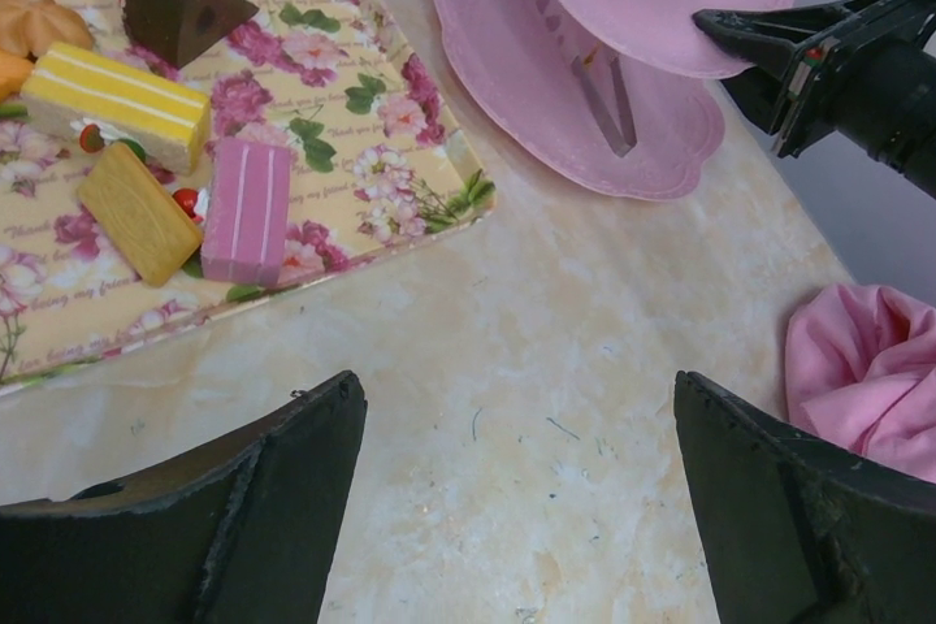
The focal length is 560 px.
Q1. Which side edge of the image is the pink wafer at [247, 209] close to, left or right? Return JSON.
A1. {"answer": "left"}

Q2. Suppose the image is mirrored across its vertical midline. Is the yellow cake slice at [117, 105] then right or left of centre? Return JSON.
A2. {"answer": "right"}

